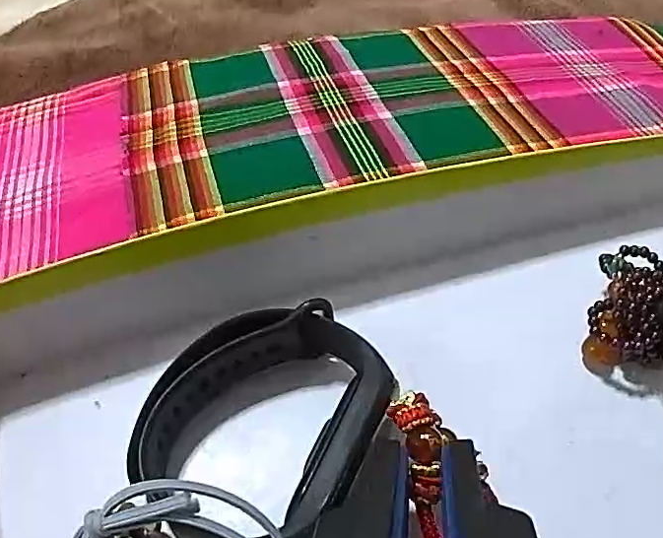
Prompt: Estimate the camera's range to the point at <647, 363>. Report lengths in millimetres. Return JSON.
Response: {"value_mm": 158}

Prompt: The point at <639, 516> is less than 60 millimetres from camera, true? Return JSON.
Response: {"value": false}

Prompt: What distance separates the point at <88, 399> from the camera? Report lengths in millimetres. Return JSON.
Response: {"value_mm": 156}

Prompt: Which sits further from the lens, the point at <72, 36> or the point at <458, 358>? Return JSON.
Response: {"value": "point at <72, 36>"}

Prompt: Quick one: depth of the point at <622, 154>? Report lengths in millimetres. Return JSON.
Response: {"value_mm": 186}

Prompt: i need the depth for the point at <483, 214>
Report lengths in millimetres. Return JSON.
Response: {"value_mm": 180}

Prompt: What distance separates the point at <639, 516> from the point at <647, 363>? Report lengths in millimetres. Return JSON.
Response: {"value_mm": 49}

